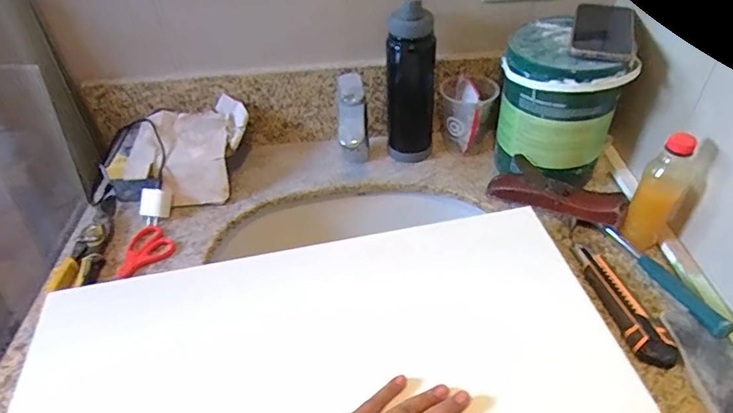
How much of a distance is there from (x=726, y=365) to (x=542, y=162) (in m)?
0.352

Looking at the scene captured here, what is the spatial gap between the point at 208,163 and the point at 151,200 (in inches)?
4.25

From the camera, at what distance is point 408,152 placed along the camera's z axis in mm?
861

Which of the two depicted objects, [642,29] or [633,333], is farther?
[642,29]

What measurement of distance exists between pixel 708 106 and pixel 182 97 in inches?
31.11

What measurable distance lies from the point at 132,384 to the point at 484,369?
1.473 feet

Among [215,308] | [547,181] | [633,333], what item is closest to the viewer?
[633,333]

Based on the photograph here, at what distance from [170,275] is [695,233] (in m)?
0.701

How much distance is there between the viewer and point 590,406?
1.652 feet

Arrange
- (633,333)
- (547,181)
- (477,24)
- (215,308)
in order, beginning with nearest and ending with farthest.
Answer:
(633,333) → (215,308) → (547,181) → (477,24)

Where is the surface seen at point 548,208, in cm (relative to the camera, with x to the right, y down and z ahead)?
(27.0, 0.3, 71.9)

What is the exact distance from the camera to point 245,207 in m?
0.811

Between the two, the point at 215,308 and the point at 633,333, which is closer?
the point at 633,333

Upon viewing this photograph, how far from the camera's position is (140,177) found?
31.37 inches

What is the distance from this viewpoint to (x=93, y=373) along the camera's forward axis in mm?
612

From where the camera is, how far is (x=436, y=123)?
2.984 ft

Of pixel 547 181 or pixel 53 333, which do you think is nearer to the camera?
pixel 53 333

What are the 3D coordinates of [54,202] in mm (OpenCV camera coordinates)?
(-543, -6, 842)

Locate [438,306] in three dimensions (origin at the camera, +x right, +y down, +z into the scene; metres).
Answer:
(0.098, 0.136, 0.663)

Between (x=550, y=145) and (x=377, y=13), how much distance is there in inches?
14.00

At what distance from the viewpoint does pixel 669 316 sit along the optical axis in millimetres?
583

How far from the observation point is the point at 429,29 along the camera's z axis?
2.392 ft

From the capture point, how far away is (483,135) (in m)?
0.898
